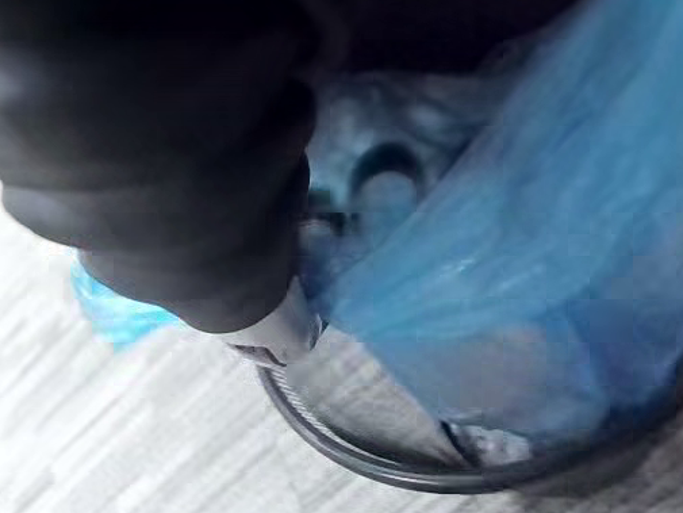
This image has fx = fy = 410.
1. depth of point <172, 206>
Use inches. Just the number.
3.6
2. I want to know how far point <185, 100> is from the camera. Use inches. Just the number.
3.1
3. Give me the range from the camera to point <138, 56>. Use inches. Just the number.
2.6
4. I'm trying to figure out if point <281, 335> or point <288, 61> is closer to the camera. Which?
point <288, 61>
